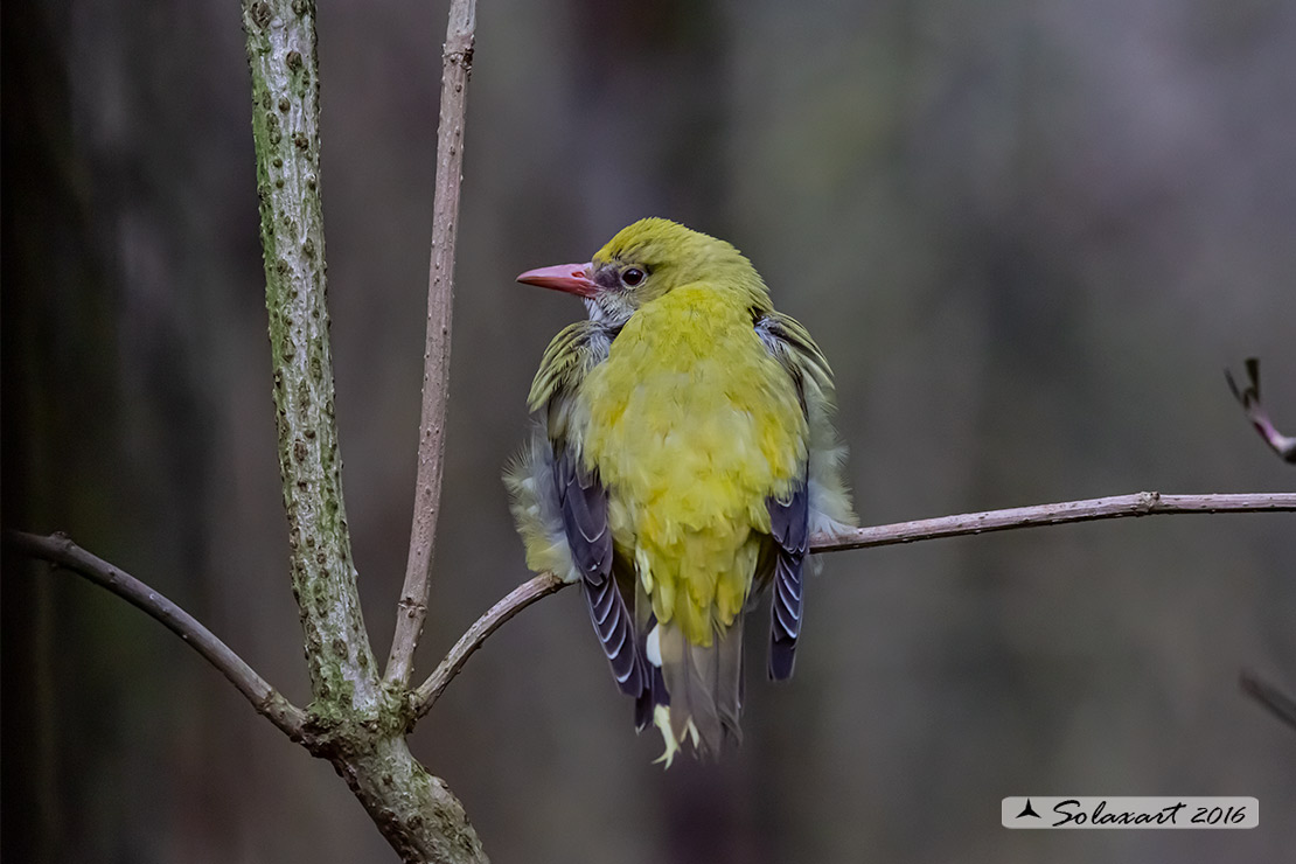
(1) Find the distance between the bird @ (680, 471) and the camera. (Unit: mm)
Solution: Estimated at 612 mm.
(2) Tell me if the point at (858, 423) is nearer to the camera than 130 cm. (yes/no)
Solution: yes
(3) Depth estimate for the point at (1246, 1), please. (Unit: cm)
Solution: Looks like 77.0 cm.
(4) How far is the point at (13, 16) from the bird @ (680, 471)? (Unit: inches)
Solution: approx 11.0 in
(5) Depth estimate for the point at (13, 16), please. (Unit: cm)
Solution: That's 57.3 cm.
